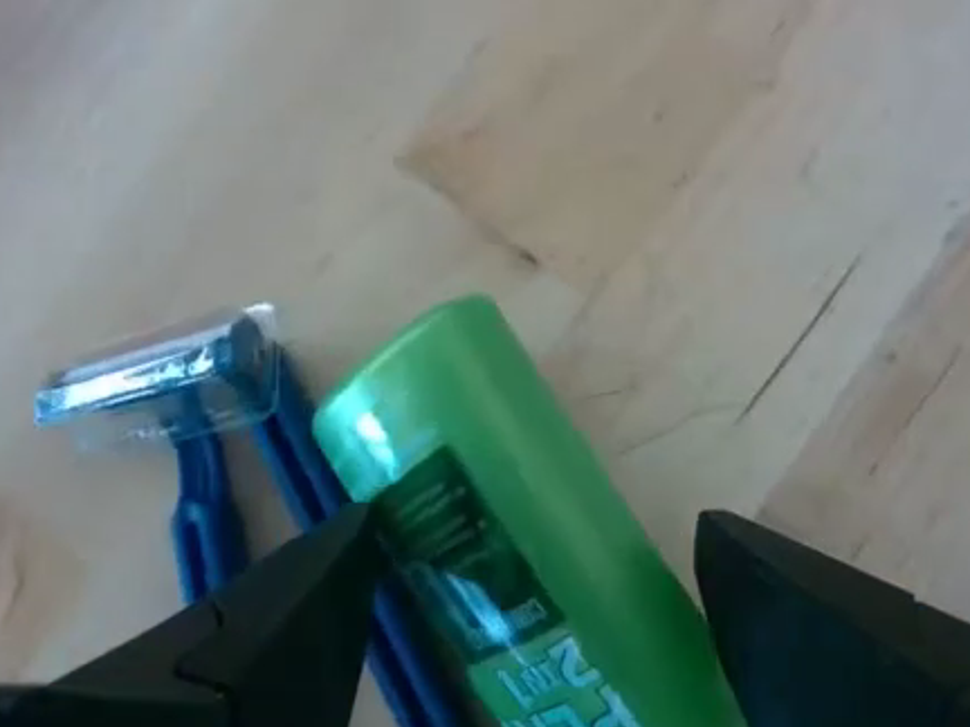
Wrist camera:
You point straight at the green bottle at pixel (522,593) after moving 0.3 cm to the left and 0.2 cm down.
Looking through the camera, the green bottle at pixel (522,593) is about 10.0 cm away.
